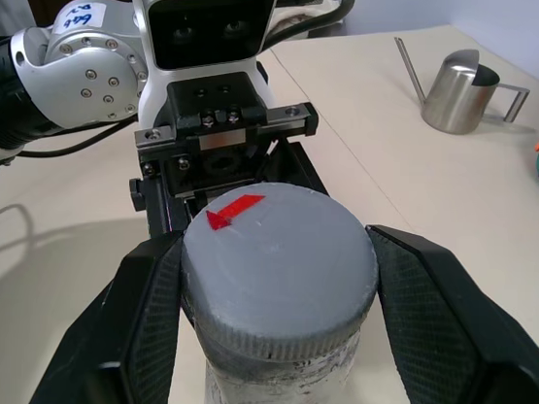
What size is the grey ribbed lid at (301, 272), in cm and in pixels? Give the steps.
Real span: about 4.7 cm
Endpoints: (184, 272), (377, 272)
Apparent span = 377 - 184 = 193 px
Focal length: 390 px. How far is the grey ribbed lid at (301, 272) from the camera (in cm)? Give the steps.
Distance from the camera = focal length * real span / apparent span = 390 * 4.7 / 193 = 9.5 cm
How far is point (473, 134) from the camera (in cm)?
50.1
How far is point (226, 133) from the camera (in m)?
0.14
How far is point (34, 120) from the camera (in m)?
0.21
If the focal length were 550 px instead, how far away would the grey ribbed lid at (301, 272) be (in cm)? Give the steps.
Distance from the camera = focal length * real span / apparent span = 550 * 4.7 / 193 = 13.4 cm
